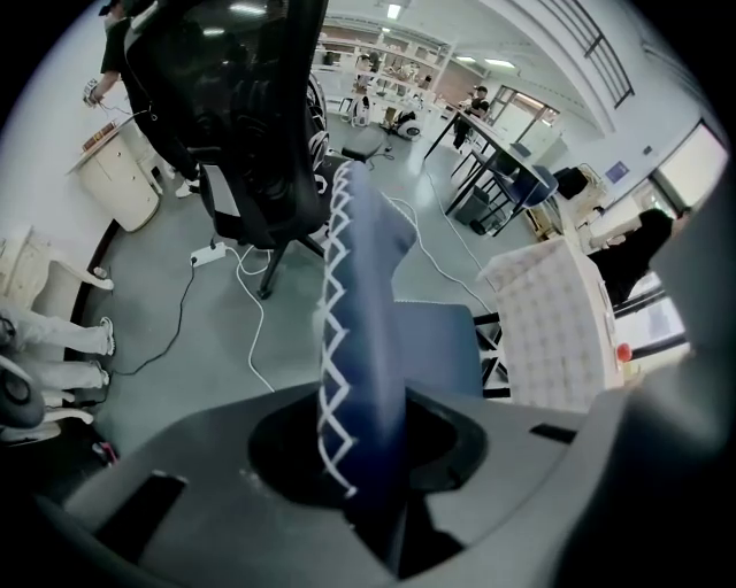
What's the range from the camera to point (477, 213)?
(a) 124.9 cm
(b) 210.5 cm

a

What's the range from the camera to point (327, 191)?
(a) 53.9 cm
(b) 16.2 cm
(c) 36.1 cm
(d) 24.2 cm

a

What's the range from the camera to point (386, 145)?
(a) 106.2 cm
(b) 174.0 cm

b

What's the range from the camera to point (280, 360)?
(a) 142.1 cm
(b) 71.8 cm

b

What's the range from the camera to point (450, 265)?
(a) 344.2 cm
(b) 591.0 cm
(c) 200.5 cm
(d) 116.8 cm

d

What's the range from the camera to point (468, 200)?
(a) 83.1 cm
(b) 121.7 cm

b

